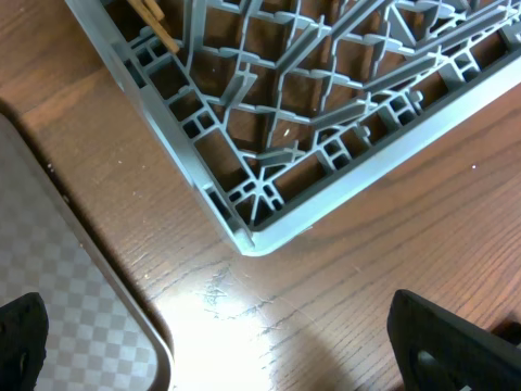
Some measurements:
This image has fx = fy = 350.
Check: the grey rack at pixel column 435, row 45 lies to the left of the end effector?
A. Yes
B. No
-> B
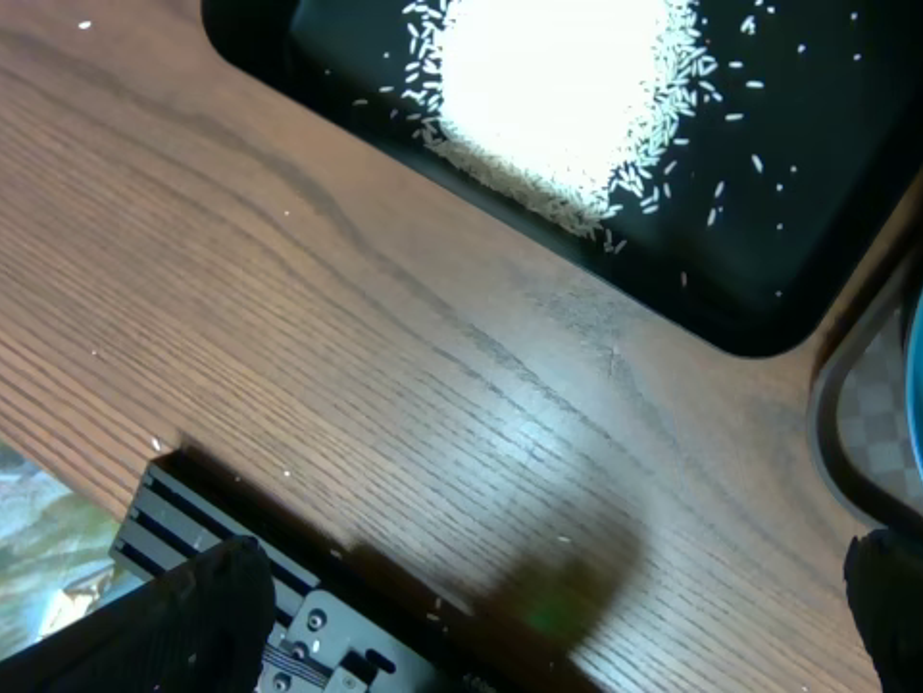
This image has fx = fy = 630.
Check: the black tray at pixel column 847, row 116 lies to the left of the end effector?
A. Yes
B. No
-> B
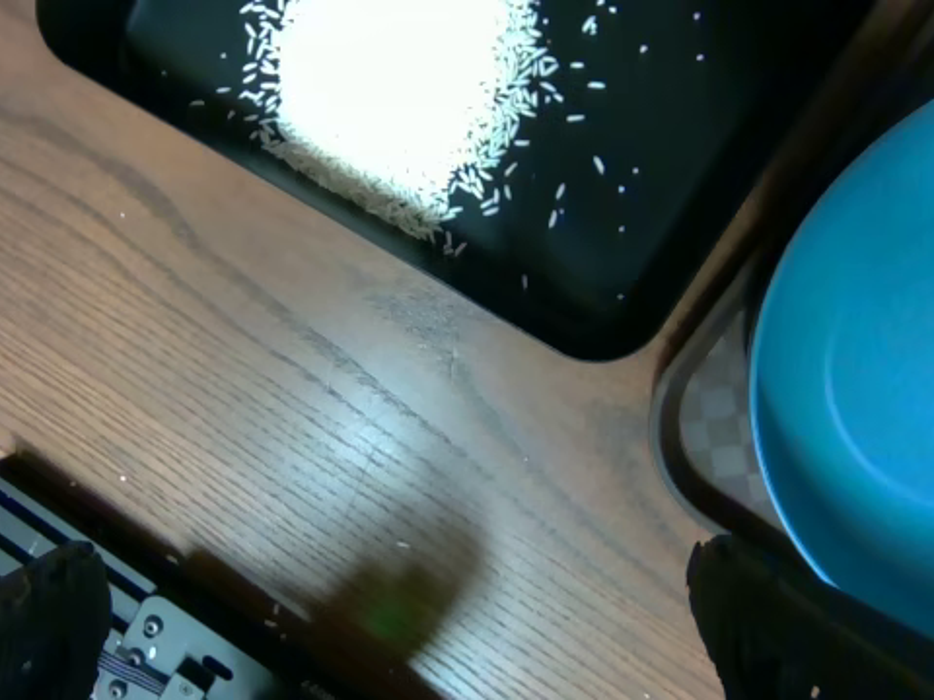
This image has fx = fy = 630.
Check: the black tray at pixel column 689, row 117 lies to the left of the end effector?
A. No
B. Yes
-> A
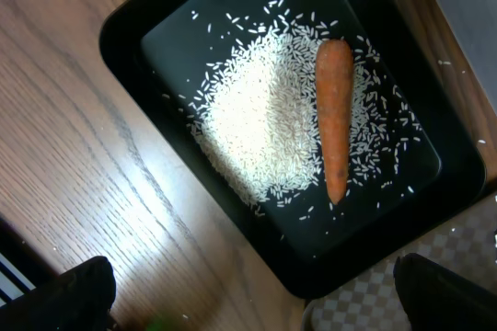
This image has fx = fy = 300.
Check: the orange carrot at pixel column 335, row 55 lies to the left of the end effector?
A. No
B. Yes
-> A
